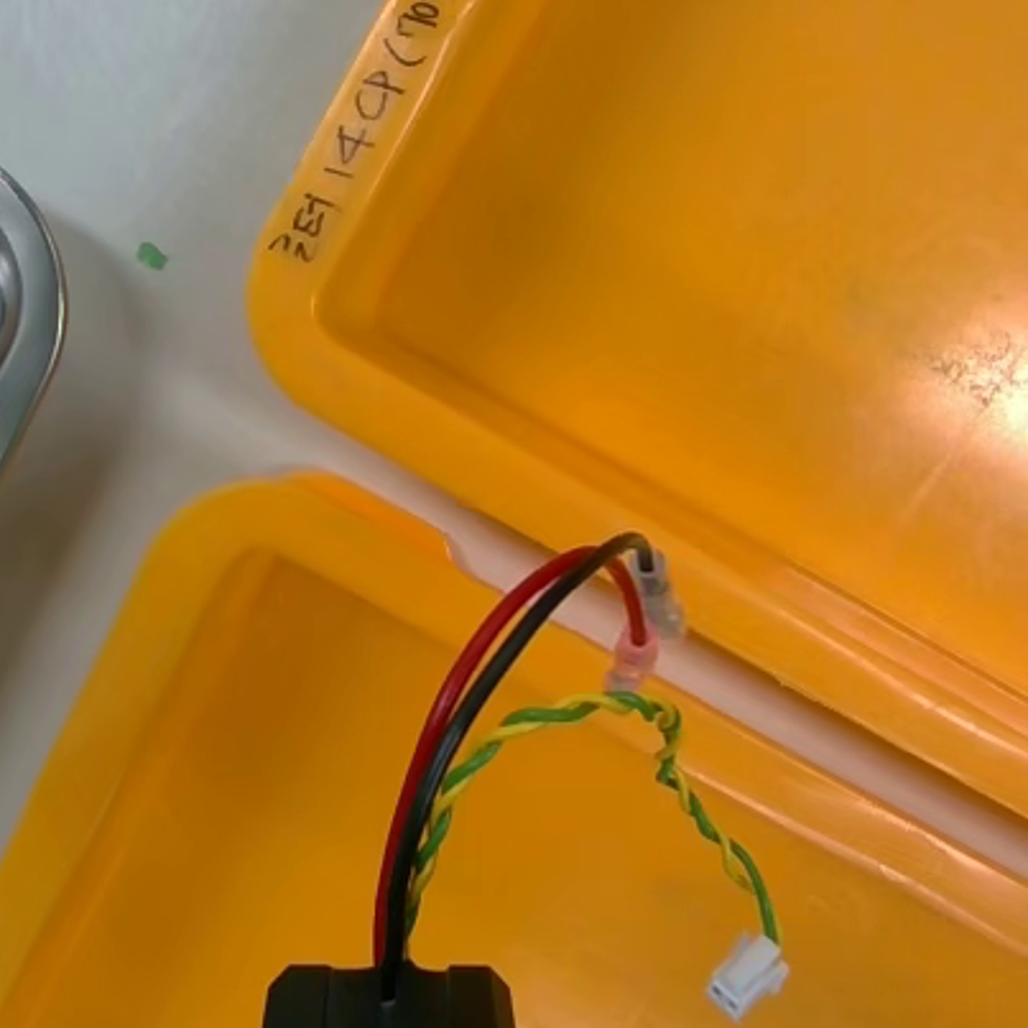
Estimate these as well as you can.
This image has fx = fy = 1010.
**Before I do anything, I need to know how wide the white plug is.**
approximately 1.6 cm

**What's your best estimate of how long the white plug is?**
approximately 2.6 cm

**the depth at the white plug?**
approximately 28.4 cm

